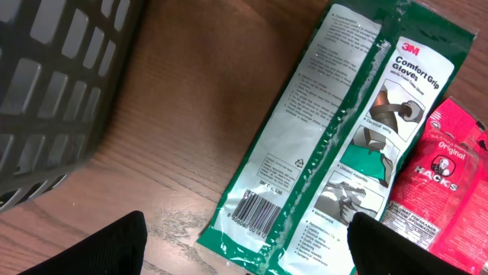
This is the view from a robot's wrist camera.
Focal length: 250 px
Determine, in the wrist camera frame, whether the TCP must shift up or down to point straight at the green glove package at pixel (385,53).
=> up
Find the left/right offset of the green glove package relative to the tips of the gripper. Round it. Don't use digits.
=> right by thirteen centimetres
What is the depth gap between the gripper fingertips and the green glove package, along the approach direction only? Round it. Don't use digits.
=> sixteen centimetres
